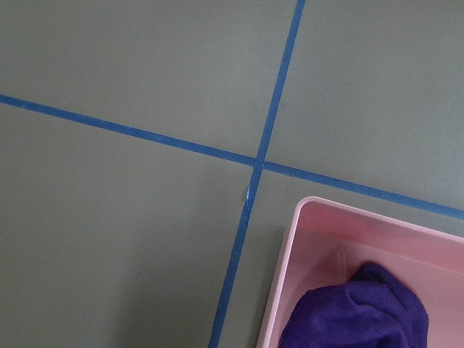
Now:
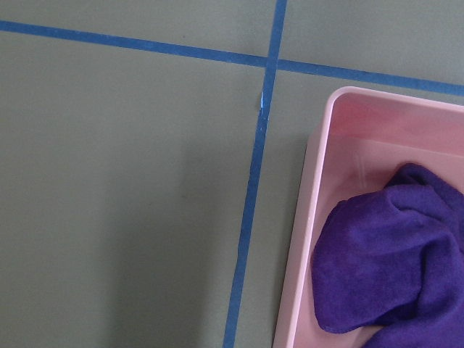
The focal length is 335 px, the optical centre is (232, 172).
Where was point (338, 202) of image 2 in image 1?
[307, 291]
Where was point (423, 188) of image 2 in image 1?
[379, 286]
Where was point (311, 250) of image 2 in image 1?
[278, 334]
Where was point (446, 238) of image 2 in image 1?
[398, 334]
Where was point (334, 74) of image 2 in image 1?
[310, 178]
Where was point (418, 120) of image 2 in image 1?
[371, 228]
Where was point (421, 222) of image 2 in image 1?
[376, 317]
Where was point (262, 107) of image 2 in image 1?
[247, 199]
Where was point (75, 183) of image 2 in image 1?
[75, 248]
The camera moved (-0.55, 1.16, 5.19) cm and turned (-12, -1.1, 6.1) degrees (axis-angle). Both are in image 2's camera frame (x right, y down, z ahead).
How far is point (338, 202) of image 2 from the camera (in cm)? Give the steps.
In image 1: (307, 291)
Lens distortion: small
Corrected for the turn = (307, 291) rotated by (12, 1.1, -6.1) degrees = (318, 208)
Shift in x = 318 - 338 = -20 px
Pixels from centre = 318 - 232 = 86 px
Depth = (focal length × move right - pixels from centre × move ahead) / shift = (335 × (-0.55) - 86 × 5.19) / (-20) = (-184.25 - 446.34) / (-20) = -630.59 / (-20) = 31.5 cm
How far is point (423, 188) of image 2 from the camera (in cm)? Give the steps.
In image 1: (379, 286)
Lens distortion: small
Corrected for the turn = (379, 286) rotated by (12, 1.1, -6.1) degrees = (388, 197)
Shift in x = 388 - 423 = -35 px
Pixels from centre = 388 - 232 = 156 px
Depth = (focal length × move right - pixels from centre × move ahead) / shift = (335 × (-0.55) - 156 × 5.19) / (-35) = (-184.25 - 809.64) / (-35) = -993.89 / (-35) = 28.4 cm
